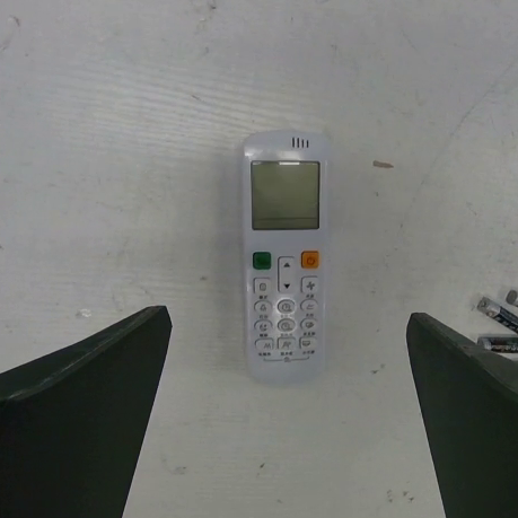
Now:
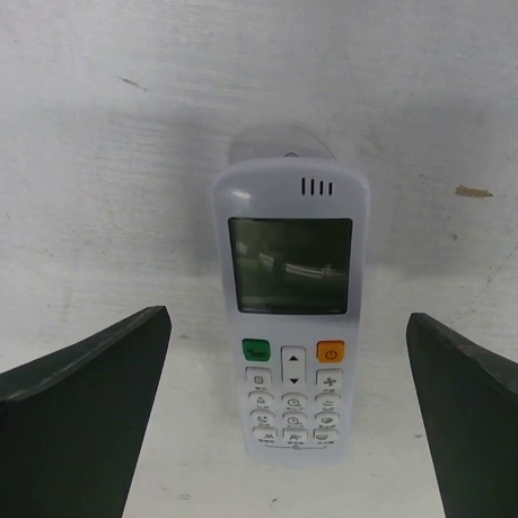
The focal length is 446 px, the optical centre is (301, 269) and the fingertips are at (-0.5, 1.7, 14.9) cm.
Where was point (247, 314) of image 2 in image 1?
[258, 231]
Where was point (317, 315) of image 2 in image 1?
[301, 230]
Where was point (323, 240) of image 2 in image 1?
[303, 177]
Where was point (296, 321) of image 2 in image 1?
[288, 235]
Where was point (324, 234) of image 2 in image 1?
[304, 172]
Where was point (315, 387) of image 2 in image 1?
[300, 293]
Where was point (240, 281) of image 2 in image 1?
[255, 206]
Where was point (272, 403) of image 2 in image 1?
[271, 311]
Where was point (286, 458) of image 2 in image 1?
[278, 374]
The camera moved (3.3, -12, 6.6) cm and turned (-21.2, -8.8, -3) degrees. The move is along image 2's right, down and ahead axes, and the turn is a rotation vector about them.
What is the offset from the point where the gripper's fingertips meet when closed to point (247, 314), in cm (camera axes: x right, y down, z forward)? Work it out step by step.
Same point in image 1: (258, 231)
Lens distortion: small
Without the rotation = (258, 231) rotated by (21.2, 8.8, 3) degrees = (333, 50)
Parallax in y = 50 - 314 = -264 px
Pixels from centre = 50 - 269 = -219 px
Depth = (focal length × move down - pixels from centre × move ahead) / parallax = (446 × (-12) - (-219) × 6.6) / (-264) = (-5352 - (-1445.4)) / (-264) = -3906.6 / (-264) = 14.8 cm
Right of the camera = (x - centre x) × depth / focal length = (247 - 301) × 14.8 / 446 = -1.8 cm
Down from the camera = (y - centre y) × depth / focal length = (314 - 269) × 14.8 / 446 = 1.5 cm
From the fingertips = (right, down, depth) - fingertips = (-1.8, 1.5, 14.8) - (-0.5, 1.7, 14.9) = (-1.3, -0.2, -0.1) cm
Between the fingers? yes
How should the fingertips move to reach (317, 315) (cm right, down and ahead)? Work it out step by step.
Same point in image 1: (301, 230)
Lens distortion: small
Without the rotation = (301, 230) rotated by (21.2, 8.8, 3) degrees = (382, 50)
Parallax in y = 50 - 315 = -265 px
Pixels from centre = 50 - 269 = -219 px
Depth = (focal length × move down - pixels from centre × move ahead) / parallax = (446 × (-12) - (-219) × 6.6) / (-265) = (-5352 - (-1445.4)) / (-265) = -3906.6 / (-265) = 14.7 cm
Right of the camera = (x - centre x) × depth / focal length = (317 - 301) × 14.7 / 446 = 0.5 cm
Down from the camera = (y - centre y) × depth / focal length = (315 - 269) × 14.7 / 446 = 1.5 cm
From the fingertips = (right, down, depth) - fingertips = (0.5, 1.5, 14.7) - (-0.5, 1.7, 14.9) = (1.0, -0.2, -0.2) cm
Between the fingers? yes
